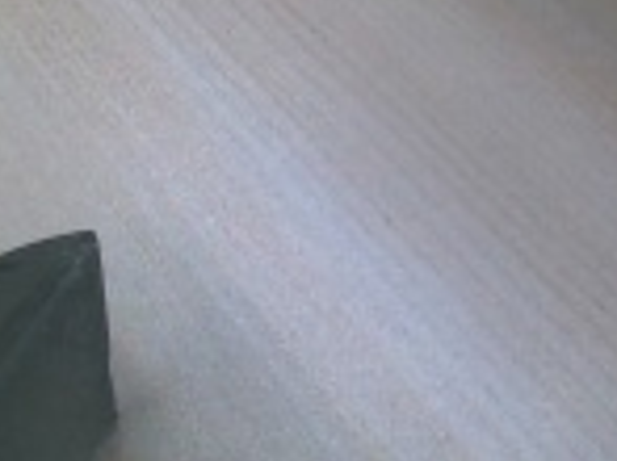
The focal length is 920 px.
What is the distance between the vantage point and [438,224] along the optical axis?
4.44 inches

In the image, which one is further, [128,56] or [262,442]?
[128,56]

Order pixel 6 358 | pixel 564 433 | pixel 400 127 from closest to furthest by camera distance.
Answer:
pixel 6 358
pixel 564 433
pixel 400 127

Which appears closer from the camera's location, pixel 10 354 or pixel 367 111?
pixel 10 354

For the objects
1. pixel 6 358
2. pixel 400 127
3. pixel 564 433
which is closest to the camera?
pixel 6 358

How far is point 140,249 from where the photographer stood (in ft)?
0.377

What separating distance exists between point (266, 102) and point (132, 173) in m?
0.020

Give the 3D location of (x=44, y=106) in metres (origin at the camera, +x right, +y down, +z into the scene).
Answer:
(-0.036, -0.017, 0.127)

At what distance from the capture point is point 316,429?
10.2 cm

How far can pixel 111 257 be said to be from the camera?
11.5 cm

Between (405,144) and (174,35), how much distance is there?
0.038 m

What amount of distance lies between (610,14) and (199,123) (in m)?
0.060

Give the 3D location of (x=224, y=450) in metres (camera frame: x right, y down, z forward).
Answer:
(-0.009, 0.024, 0.102)

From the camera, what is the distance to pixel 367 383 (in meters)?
0.104

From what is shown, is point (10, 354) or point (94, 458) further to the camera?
point (94, 458)

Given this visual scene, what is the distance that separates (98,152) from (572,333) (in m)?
0.065

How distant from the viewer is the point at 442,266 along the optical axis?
110 millimetres

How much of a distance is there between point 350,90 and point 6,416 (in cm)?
7.0

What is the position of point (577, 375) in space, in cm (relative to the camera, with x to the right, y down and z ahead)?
(3.1, 1.7, 10.2)

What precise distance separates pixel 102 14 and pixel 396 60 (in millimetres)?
43

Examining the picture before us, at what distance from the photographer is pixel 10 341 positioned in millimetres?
71

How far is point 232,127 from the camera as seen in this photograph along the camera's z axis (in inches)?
4.83

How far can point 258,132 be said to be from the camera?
4.80 inches
